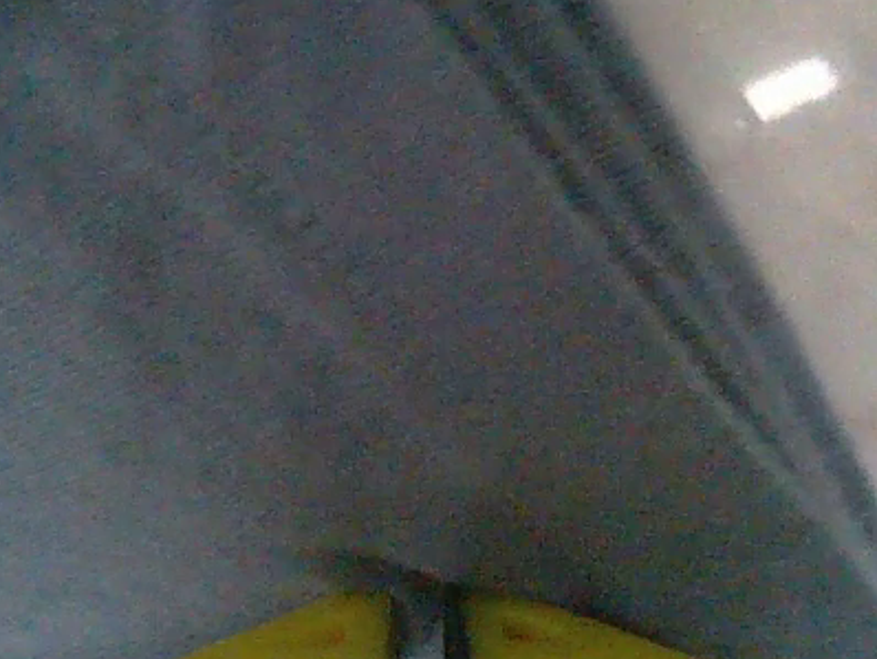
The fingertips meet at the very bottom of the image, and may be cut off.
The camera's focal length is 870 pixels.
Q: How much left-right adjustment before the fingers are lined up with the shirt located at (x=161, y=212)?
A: left: 0.019 meters
